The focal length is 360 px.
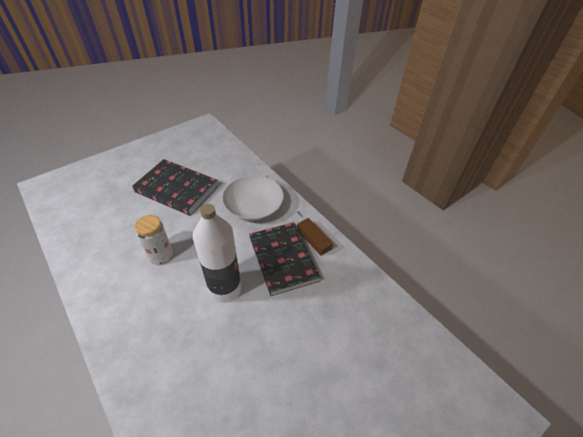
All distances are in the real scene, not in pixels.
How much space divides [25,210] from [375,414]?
2264 mm

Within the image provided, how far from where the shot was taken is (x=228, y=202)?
1.15 meters

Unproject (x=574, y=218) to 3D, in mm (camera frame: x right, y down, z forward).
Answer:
(1700, -3, 2176)

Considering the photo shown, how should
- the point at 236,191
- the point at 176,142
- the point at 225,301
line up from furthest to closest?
the point at 176,142 > the point at 236,191 > the point at 225,301

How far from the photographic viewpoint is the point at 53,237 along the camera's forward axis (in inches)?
42.07

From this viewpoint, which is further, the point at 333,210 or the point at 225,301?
the point at 333,210

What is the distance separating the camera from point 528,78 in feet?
5.61

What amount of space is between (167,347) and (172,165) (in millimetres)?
644

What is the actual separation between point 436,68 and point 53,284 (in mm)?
2496

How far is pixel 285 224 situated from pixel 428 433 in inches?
24.69

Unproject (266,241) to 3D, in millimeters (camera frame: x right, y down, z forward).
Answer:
(-72, 68, 1048)

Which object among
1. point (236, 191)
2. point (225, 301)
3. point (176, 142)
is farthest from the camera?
point (176, 142)

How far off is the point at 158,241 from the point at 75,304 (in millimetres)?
264

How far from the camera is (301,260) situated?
3.299 feet

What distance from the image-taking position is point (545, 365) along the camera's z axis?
1.58 meters

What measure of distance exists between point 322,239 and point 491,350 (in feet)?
3.69

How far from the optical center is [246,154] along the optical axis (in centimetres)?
135.0

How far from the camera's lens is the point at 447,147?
77.35 inches

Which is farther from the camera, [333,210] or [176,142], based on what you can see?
[333,210]

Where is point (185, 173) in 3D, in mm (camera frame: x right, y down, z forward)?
(-362, -155, 1227)

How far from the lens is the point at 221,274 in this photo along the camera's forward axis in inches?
33.06

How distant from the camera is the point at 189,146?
137.3 centimetres
